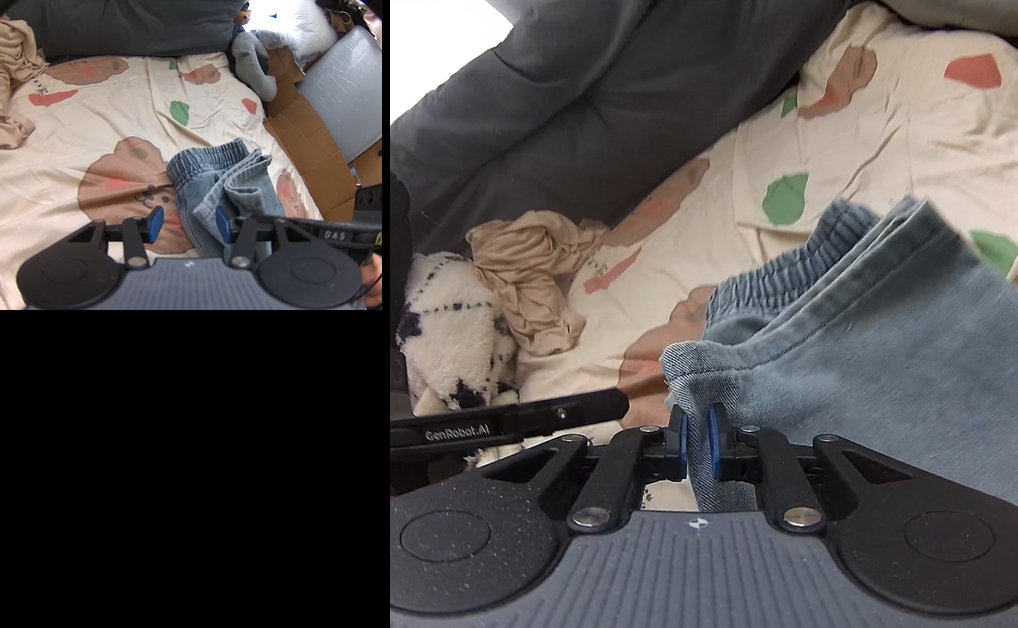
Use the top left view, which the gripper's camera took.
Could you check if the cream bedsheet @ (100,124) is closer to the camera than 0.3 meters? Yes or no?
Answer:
yes
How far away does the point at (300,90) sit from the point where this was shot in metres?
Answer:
0.575 meters
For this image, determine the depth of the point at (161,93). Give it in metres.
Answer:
0.360 meters
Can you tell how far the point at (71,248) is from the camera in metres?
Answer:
0.058 meters
